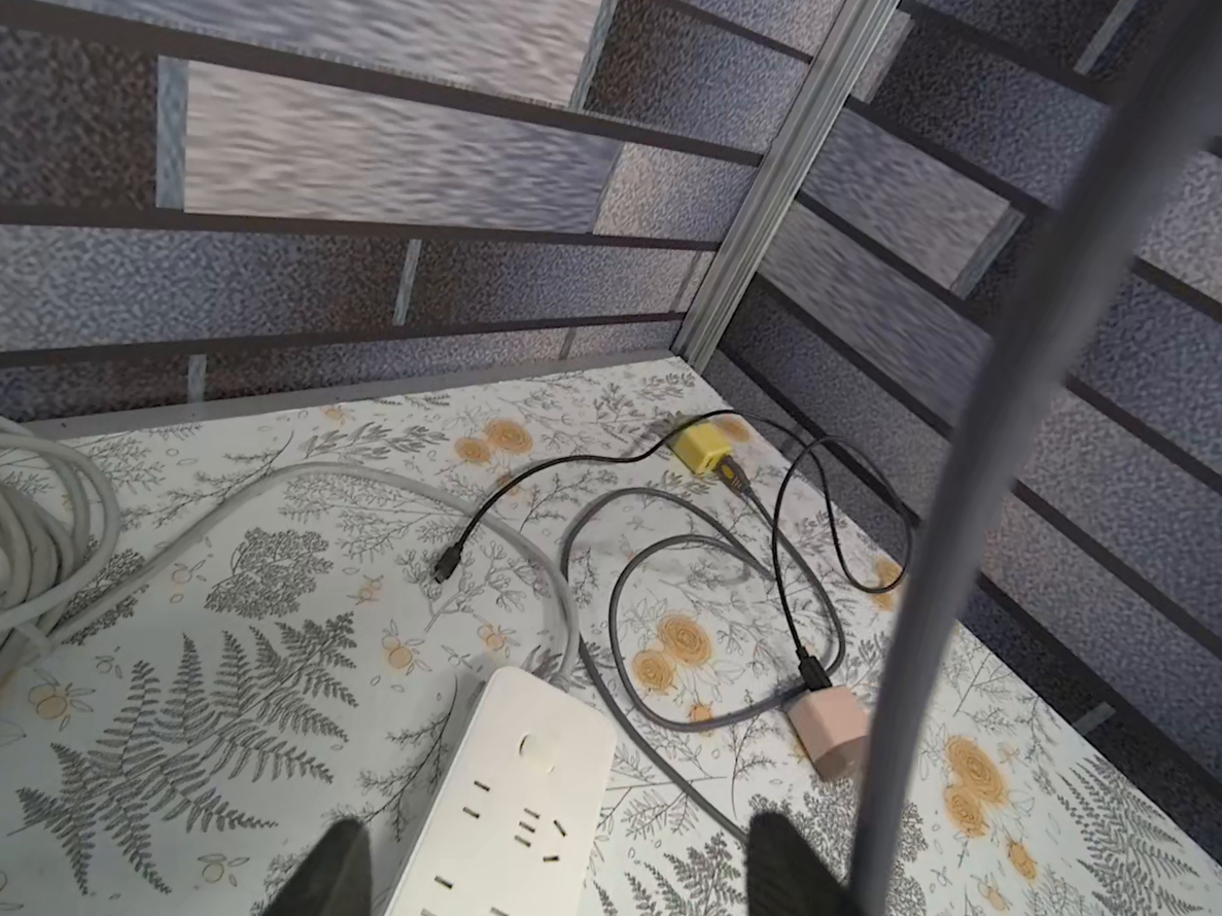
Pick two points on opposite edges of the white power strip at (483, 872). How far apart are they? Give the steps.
Actual size ~ 7.4 cm
Endpoints: (411, 856), (581, 894)
Size in pixels = sqrt((581 - 411)**2 + (894 - 856)**2) = 174 px
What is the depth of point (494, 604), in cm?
43.1
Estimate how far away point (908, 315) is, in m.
0.67
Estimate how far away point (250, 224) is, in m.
0.44
